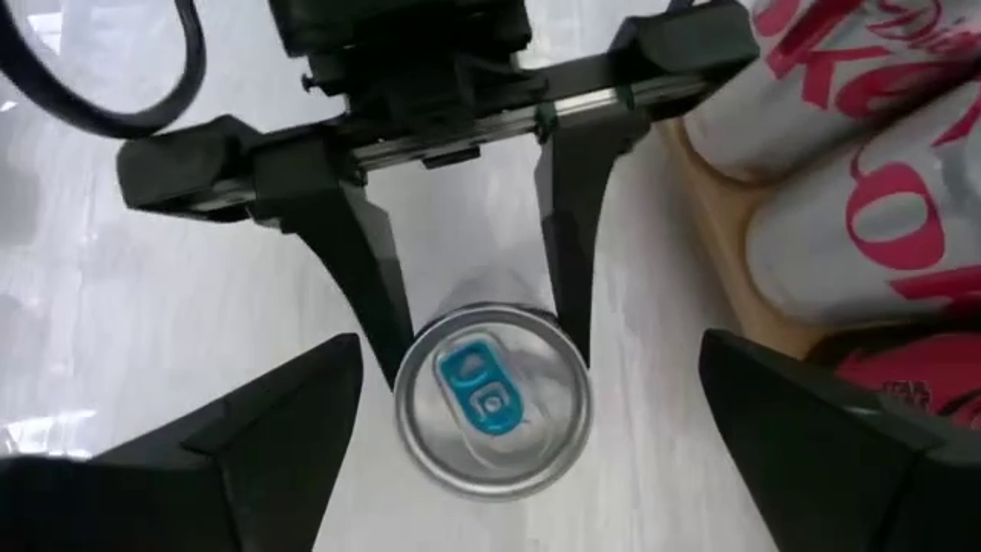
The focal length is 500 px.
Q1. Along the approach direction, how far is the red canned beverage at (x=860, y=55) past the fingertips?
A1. About 2.7 inches.

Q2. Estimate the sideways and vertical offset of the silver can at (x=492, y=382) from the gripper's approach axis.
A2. 0.4 inches left, then 0.8 inches down.

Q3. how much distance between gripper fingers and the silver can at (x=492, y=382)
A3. About 1.3 inches.

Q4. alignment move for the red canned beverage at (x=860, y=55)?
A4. 4.0 inches right, then 2.6 inches up.

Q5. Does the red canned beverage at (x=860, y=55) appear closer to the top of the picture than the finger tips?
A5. Yes.

